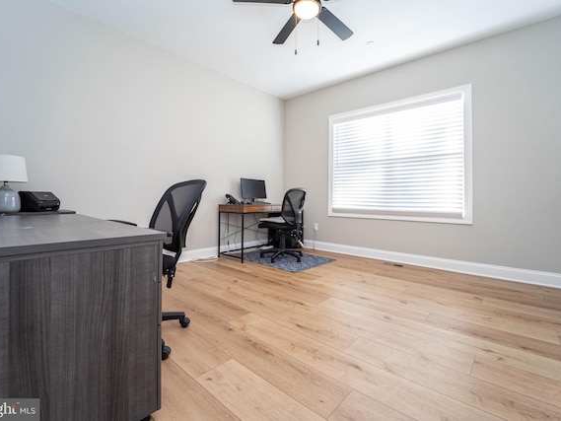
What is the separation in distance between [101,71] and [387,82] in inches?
135

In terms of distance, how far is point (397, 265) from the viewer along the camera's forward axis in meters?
3.16

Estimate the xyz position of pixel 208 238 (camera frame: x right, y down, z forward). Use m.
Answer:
(-1.01, 0.39, 3.57)

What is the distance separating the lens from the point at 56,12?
7.74 ft

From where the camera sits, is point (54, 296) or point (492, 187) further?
point (492, 187)

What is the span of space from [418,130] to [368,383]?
3.07 metres

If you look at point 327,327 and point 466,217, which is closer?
point 327,327

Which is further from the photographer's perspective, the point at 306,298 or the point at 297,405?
the point at 306,298

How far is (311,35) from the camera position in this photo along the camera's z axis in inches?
108

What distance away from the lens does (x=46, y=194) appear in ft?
6.89

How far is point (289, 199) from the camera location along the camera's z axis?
3.31 m

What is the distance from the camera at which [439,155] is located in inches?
119

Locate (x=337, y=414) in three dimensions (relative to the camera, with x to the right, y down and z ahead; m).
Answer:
(0.22, 0.78, 0.96)

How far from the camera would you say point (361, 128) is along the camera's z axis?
12.2 ft

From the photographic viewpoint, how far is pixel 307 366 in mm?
1242

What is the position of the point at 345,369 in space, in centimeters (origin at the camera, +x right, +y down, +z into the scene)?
(32, 78, 122)

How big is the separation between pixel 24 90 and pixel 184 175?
1.54m

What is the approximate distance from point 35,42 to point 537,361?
14.0 ft

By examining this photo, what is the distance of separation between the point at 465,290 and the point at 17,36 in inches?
179

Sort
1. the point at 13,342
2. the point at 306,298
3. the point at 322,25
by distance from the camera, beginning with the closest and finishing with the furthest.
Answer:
the point at 13,342 < the point at 306,298 < the point at 322,25

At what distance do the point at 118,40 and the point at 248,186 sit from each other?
7.28 feet

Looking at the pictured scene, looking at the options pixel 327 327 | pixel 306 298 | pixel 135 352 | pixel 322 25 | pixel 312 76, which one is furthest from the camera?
pixel 312 76

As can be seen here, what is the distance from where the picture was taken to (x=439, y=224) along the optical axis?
304cm
